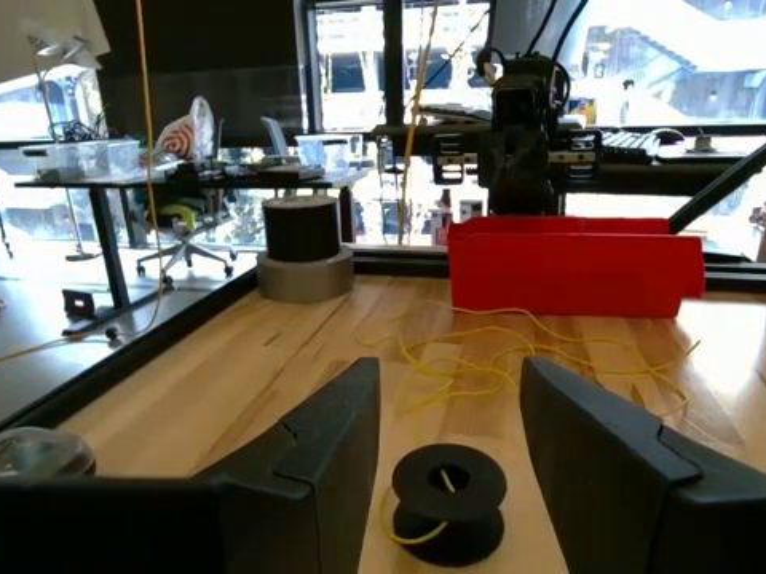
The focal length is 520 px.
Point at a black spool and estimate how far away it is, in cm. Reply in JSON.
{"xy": [431, 504], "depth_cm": 28.9}
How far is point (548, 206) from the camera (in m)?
0.711
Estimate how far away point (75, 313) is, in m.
2.969
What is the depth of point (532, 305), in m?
0.666
